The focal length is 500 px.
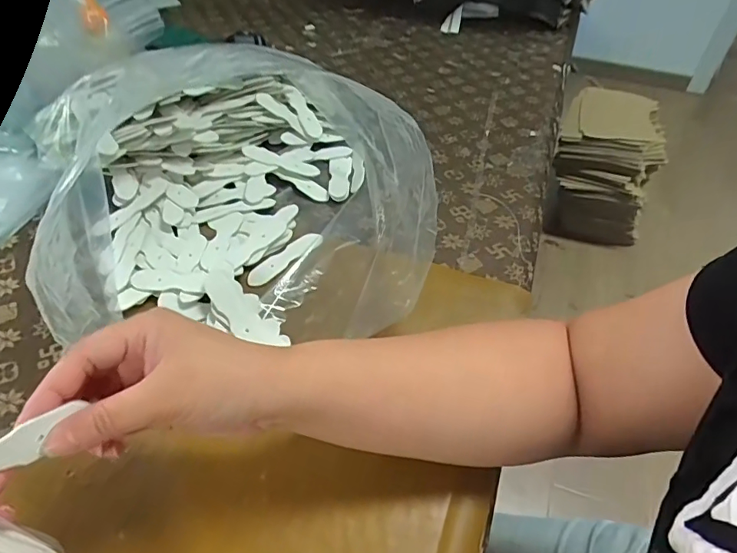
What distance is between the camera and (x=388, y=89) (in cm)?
73.4

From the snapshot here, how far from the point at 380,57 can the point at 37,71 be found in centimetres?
45.3

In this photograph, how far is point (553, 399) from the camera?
31.7cm

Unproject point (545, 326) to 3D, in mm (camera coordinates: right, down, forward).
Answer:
(126, 36, 354)

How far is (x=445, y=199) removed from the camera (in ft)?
1.830

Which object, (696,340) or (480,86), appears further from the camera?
(480,86)

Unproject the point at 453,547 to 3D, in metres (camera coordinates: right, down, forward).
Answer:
(0.053, 0.167, 0.309)

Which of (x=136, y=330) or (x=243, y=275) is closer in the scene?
(x=136, y=330)

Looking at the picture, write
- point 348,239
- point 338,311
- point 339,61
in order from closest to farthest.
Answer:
point 338,311 < point 348,239 < point 339,61

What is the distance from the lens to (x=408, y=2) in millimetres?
927

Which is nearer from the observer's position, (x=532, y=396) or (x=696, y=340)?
(x=696, y=340)

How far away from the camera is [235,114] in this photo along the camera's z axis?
0.579m

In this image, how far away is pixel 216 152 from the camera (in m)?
0.561

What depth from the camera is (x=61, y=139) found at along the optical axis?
51.2 cm

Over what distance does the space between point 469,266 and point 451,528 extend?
0.244 m

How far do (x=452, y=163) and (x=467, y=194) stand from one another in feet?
0.176

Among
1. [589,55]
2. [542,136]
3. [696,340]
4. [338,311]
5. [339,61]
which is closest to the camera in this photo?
[696,340]

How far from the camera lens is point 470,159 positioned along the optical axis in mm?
597

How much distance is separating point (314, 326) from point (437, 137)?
328mm

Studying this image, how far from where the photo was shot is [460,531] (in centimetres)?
31.5

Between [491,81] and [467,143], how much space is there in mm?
141

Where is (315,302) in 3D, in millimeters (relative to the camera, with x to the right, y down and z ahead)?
(-47, 23, 441)

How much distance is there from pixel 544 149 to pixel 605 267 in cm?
113.9
